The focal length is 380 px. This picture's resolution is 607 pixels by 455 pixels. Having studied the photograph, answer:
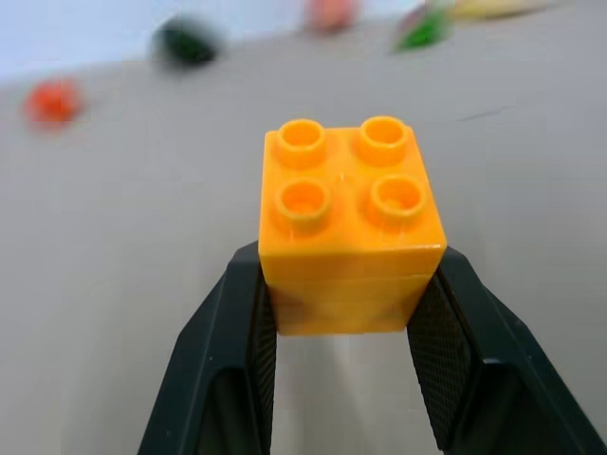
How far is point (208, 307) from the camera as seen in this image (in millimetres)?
68

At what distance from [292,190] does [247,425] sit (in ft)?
0.14

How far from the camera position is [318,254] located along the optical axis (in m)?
0.07

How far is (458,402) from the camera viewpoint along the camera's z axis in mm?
61

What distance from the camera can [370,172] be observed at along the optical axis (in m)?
0.07

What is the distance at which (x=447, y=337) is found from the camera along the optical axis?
0.215 feet

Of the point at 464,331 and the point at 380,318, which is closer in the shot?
the point at 464,331

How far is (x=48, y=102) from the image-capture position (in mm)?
372

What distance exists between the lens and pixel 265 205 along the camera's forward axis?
0.234ft

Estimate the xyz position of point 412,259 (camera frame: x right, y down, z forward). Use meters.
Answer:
(0.019, 0.006, 0.067)

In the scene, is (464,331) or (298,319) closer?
(464,331)

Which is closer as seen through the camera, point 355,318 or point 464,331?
point 464,331

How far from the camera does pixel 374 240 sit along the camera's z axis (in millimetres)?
66

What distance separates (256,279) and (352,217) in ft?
0.07

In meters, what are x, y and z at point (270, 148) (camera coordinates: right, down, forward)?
(-0.007, -0.017, 0.079)

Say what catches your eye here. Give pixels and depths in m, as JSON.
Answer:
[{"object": "yellow cube", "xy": [347, 228], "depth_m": 0.067}]

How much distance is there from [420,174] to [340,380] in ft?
0.20
